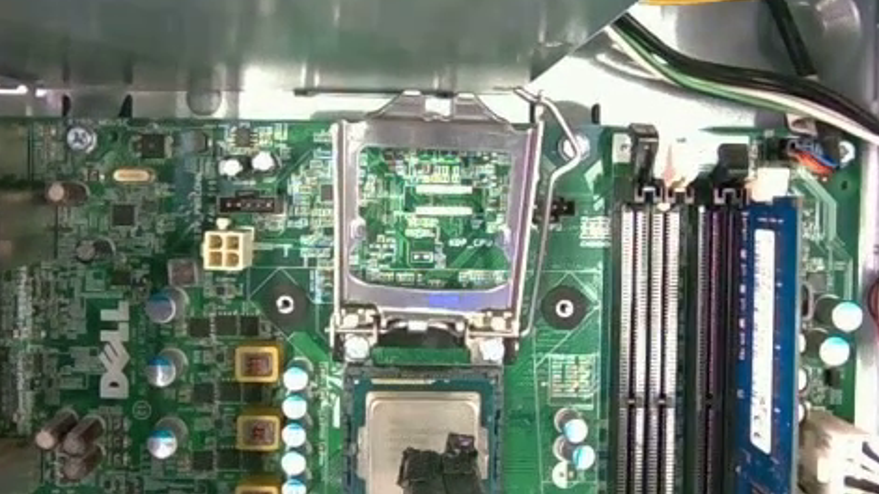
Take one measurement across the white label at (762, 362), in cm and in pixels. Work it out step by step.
Real size ≈ 5.4 cm
Edges: (761, 450), (765, 230)
Size in pixels = √((765 − 761)² + (450 − 230)²) = 220 px
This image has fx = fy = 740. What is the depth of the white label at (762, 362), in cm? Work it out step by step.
Depth = focal length × real size ÷ size in pixels = 740 × 5.4 ÷ 220 = 18.2 cm
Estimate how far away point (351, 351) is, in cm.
19.9
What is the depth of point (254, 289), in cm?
20.1
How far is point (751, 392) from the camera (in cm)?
18.6
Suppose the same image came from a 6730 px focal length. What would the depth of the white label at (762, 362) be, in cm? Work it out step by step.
Depth = focal length × real size ÷ size in pixels = 6730 × 5.4 ÷ 220 = 165.2 cm
